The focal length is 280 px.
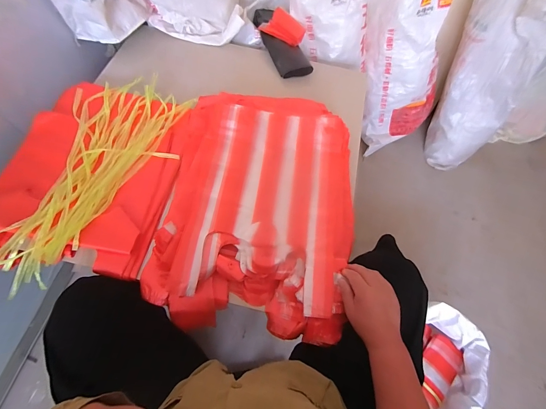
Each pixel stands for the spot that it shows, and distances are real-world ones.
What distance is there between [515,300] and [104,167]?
138.0 centimetres

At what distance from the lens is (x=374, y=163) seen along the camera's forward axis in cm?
129.1

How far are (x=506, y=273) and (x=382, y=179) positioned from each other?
581mm

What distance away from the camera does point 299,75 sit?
86.5 centimetres

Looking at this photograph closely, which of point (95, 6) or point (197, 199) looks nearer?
point (197, 199)

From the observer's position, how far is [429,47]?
0.987 m

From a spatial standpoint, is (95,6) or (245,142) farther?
(95,6)

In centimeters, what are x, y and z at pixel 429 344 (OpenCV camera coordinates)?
(45.8, 41.1, 81.4)

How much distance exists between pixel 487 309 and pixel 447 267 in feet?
0.619

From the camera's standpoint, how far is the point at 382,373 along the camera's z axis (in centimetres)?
44.1

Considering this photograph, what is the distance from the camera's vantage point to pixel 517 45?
903mm

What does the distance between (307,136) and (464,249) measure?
0.901 metres

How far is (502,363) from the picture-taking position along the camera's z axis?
36.71 inches

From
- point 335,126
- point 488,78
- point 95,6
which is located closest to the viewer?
point 335,126

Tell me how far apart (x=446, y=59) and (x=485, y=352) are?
1.110 meters

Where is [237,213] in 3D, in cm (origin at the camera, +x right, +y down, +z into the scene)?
(-7.9, 2.0, 60.9)

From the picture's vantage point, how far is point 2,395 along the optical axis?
0.821 m

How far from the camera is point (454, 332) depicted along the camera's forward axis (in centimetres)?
78.1

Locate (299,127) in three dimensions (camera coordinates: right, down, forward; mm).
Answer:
(63, -186, 669)

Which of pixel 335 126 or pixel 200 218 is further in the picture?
pixel 335 126

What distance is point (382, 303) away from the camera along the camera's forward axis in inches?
18.65

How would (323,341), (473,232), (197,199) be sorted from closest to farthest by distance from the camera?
(323,341) < (197,199) < (473,232)

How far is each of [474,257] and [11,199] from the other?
1.480 m
